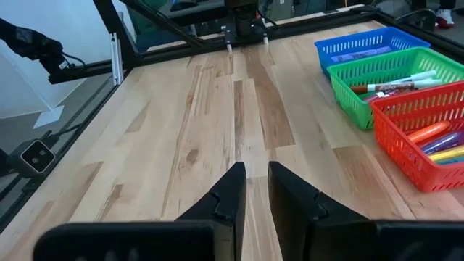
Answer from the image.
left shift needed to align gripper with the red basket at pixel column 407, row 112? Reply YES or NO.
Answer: NO.
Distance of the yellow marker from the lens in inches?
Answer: About 10.3 inches.
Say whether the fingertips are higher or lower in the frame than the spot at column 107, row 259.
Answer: Higher.
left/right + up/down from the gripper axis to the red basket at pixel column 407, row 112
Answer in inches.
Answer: Right 8.1 inches, then down 1.0 inches.
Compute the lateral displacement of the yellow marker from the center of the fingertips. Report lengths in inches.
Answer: Right 9.1 inches.
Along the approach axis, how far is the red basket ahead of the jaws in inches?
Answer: About 7.5 inches.
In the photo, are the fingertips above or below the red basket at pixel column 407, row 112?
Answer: Below.
